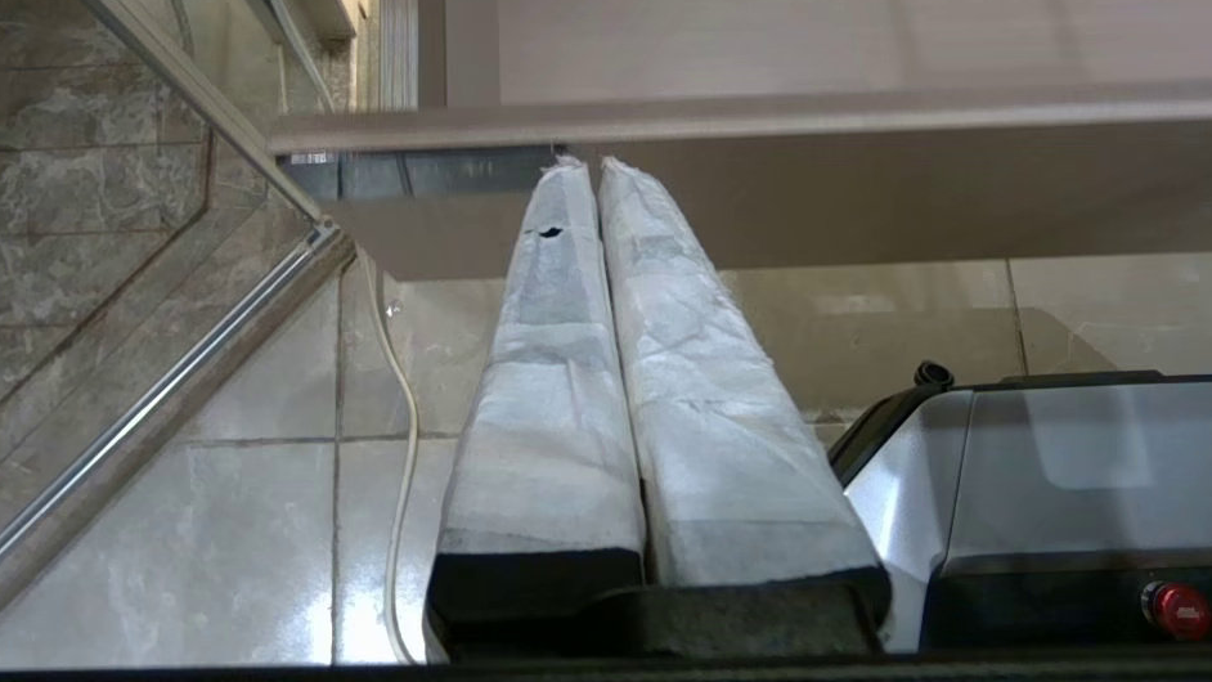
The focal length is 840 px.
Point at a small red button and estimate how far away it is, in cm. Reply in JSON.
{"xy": [1175, 608], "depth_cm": 45.4}
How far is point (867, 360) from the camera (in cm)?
72.9
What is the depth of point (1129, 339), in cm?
72.9
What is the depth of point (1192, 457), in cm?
47.1
